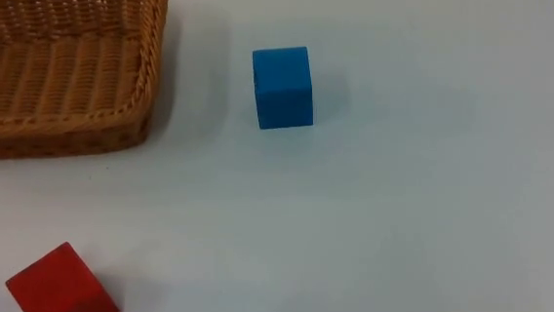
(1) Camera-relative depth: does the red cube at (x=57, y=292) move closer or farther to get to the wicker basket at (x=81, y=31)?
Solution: farther
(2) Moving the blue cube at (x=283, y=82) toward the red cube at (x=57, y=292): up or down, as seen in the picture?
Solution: down
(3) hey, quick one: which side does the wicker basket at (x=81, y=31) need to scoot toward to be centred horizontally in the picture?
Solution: right
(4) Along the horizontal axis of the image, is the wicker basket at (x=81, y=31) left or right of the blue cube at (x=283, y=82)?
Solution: left
